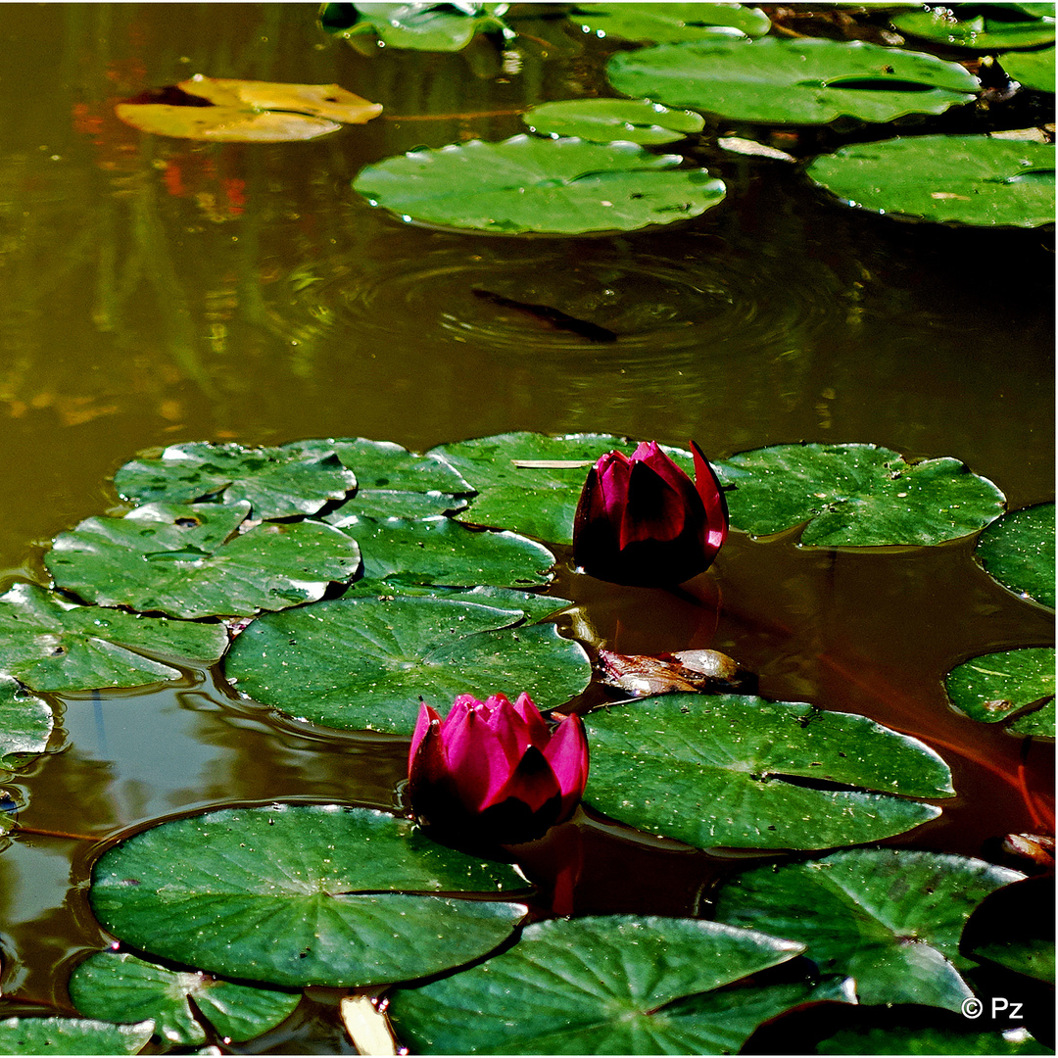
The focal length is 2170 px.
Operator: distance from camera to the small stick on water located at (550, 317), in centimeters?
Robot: 128.5cm
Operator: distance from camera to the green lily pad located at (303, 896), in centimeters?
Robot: 85.0cm
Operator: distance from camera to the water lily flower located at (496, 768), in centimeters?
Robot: 86.0cm
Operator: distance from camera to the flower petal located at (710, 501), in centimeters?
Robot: 101.1cm
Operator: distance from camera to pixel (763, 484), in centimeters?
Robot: 107.2cm
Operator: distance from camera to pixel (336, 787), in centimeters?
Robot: 91.7cm
